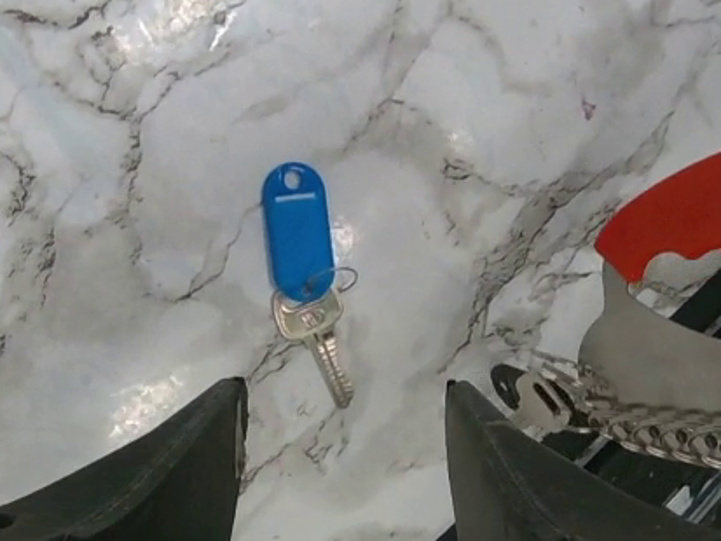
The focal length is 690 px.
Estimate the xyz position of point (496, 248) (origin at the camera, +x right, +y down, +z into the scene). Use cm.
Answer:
(5.6, -0.9, 27.9)

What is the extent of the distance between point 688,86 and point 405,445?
20.6 cm

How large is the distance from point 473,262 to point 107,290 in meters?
0.139

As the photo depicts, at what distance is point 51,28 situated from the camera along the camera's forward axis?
8.24 inches

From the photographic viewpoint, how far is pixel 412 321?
10.53 inches

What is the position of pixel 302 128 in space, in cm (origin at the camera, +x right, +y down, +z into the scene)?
(-2.0, -4.9, 24.3)

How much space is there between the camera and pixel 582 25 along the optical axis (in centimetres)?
28.4

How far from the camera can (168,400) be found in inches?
9.20

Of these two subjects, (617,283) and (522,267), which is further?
(522,267)

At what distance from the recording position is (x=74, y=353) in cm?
22.0

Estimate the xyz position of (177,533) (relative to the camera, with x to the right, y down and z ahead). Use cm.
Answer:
(-2.6, 3.7, 9.4)

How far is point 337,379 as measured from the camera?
0.257 m

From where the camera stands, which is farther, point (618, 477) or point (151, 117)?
point (618, 477)

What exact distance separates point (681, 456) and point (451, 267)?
0.359 ft

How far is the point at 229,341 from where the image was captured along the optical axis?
24.0cm

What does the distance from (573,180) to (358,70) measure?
0.347 feet

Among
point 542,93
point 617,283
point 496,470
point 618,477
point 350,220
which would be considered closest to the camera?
point 496,470

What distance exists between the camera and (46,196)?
0.213m

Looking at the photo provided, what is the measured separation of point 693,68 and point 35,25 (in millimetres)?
269

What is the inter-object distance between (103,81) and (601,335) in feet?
0.585

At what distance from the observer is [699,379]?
0.198 metres

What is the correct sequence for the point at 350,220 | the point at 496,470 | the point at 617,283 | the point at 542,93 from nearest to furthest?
the point at 496,470, the point at 617,283, the point at 350,220, the point at 542,93
